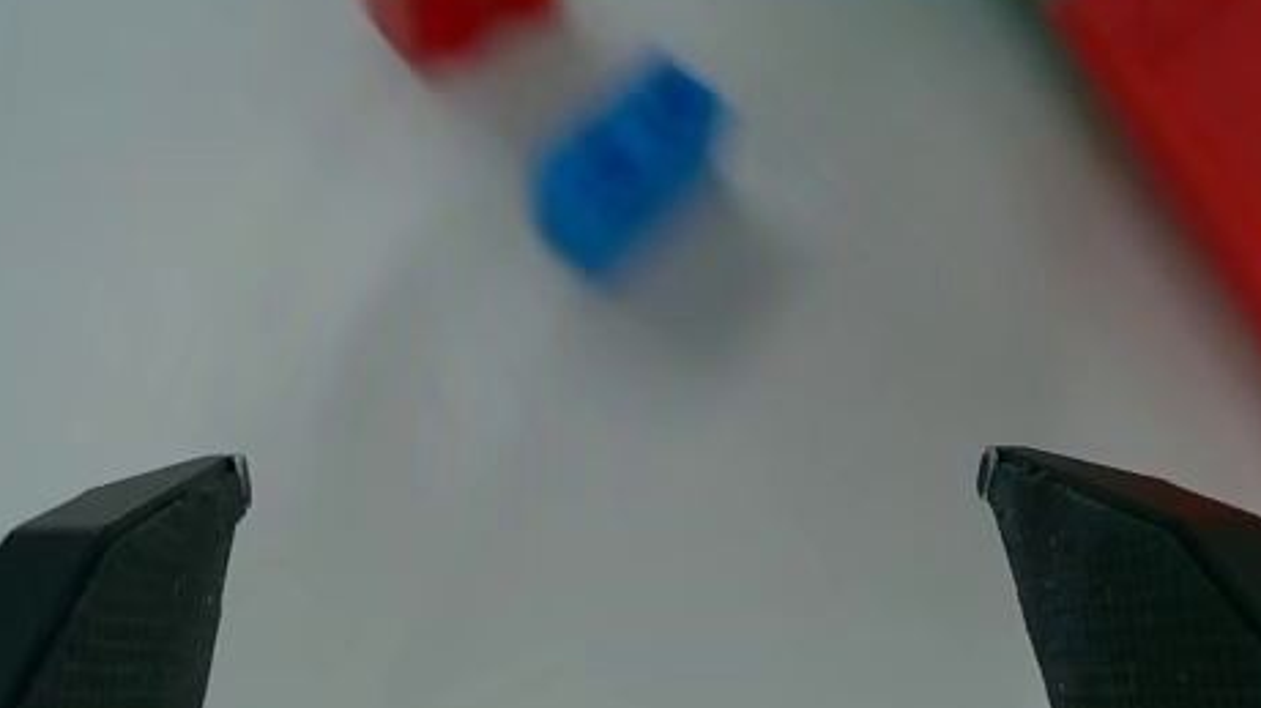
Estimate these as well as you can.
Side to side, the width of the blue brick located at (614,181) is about 1.0 in.
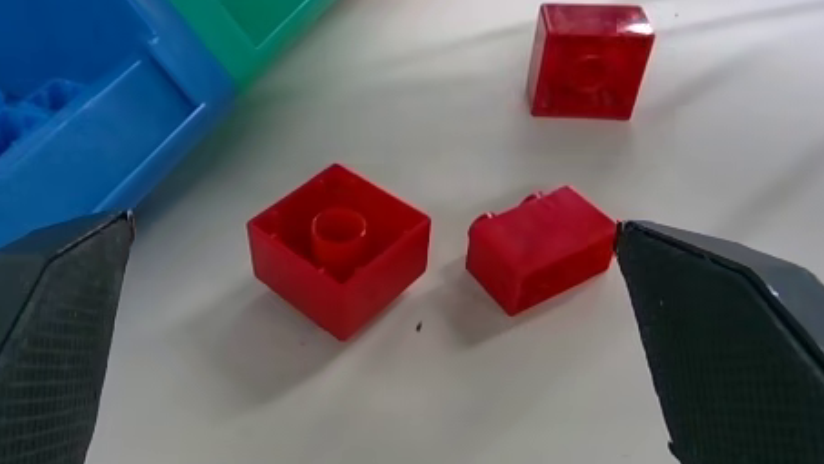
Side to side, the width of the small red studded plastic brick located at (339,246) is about 1.5 in.
